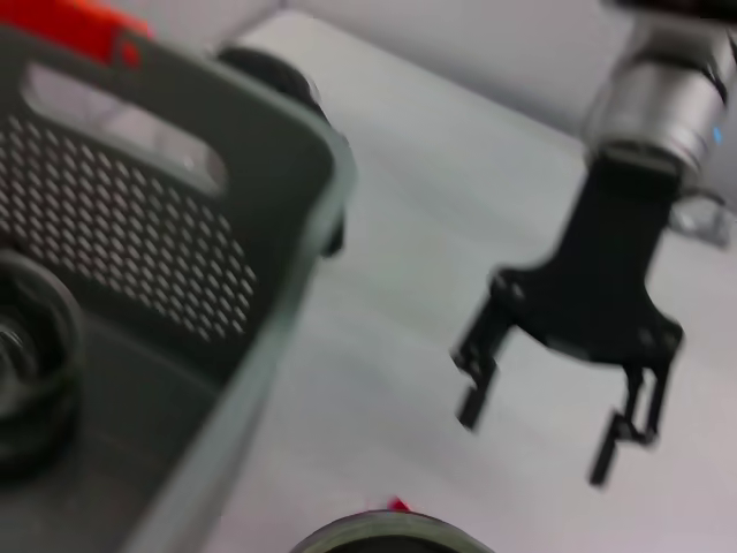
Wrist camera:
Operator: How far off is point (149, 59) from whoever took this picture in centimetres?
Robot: approximately 32.4 centimeters
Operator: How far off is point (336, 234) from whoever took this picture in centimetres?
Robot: approximately 50.5 centimeters
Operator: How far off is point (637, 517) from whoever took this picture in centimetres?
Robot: approximately 45.4 centimeters
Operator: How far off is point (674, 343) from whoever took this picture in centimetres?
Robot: approximately 32.1 centimeters
